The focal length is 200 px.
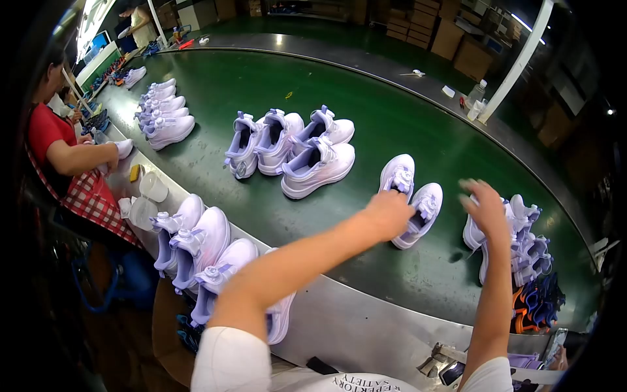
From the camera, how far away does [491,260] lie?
221 millimetres

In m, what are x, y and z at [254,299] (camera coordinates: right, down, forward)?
(-0.070, 0.118, 0.187)

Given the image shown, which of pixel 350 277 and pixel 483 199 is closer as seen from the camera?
pixel 483 199

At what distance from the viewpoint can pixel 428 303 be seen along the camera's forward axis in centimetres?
40.7

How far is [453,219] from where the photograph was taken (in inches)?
20.67

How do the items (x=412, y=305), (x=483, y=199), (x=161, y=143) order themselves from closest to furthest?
(x=483, y=199)
(x=412, y=305)
(x=161, y=143)

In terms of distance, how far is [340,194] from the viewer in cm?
56.1

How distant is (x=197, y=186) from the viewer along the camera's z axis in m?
0.540

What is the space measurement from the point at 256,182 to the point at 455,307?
0.676 metres

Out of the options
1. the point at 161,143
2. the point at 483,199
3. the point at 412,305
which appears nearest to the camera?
the point at 483,199

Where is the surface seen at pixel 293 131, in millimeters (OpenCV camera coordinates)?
(-74, -162, 547)

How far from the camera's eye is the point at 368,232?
0.264m

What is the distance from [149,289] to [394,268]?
1229 millimetres

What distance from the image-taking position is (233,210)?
1.678ft

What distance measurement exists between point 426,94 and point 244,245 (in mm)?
927

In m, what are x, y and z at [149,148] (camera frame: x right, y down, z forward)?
(-0.705, -0.172, 0.598)

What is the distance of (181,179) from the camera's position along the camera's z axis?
1.810ft

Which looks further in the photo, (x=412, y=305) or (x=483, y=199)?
(x=412, y=305)

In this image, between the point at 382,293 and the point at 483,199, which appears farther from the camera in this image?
the point at 382,293

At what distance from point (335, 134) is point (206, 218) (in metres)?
0.399

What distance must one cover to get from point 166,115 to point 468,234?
111.8 cm

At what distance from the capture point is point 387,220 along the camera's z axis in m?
0.277

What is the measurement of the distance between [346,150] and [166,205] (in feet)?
1.865
